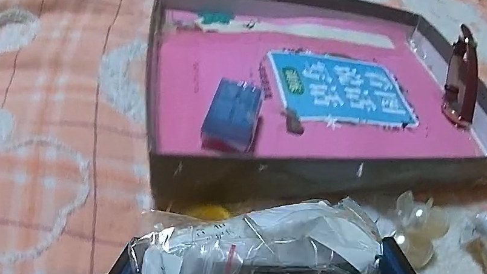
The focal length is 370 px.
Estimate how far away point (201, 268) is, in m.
0.10
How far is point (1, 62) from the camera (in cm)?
25.0
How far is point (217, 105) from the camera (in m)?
0.23
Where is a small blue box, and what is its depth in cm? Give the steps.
Location: (231, 120)
Edge pixels: (208, 110), (258, 120)
Apparent size = √((258 - 208)² + (120 - 110)²) = 51 px
True size ≈ 3.1 cm
Depth = focal length · true size / apparent size = 370 · 3.1 / 51 = 22.5 cm
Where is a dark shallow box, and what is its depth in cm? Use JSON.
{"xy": [185, 62], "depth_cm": 28.9}
